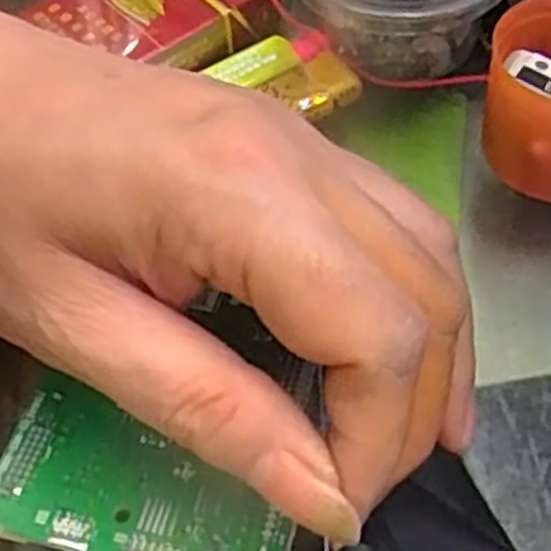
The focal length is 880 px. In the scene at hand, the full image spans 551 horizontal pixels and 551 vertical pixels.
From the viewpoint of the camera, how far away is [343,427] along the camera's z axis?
174 millimetres

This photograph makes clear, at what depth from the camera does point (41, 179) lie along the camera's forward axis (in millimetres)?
170

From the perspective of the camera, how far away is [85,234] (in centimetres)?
17.2

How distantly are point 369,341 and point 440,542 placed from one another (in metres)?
0.07

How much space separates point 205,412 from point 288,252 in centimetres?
3.7

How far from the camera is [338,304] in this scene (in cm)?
16.2

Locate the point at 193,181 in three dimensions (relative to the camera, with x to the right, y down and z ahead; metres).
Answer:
(-0.015, -0.018, 0.165)

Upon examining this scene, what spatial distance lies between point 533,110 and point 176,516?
148 mm

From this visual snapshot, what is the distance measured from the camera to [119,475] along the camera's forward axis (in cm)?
21.5

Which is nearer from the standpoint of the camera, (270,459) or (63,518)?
(270,459)

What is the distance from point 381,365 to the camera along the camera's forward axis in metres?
0.16

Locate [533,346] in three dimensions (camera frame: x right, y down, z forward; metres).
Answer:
(0.084, 0.022, 0.289)

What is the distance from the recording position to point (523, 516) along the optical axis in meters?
0.23

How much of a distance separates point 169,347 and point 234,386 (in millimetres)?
15

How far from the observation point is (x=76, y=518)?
0.21m

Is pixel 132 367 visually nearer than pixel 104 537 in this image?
Yes

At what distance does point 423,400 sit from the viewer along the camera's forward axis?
19.1 centimetres

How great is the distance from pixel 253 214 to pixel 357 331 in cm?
2.9

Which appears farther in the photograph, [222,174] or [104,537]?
[104,537]

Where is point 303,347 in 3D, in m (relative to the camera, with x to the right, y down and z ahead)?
(0.005, 0.013, 0.168)
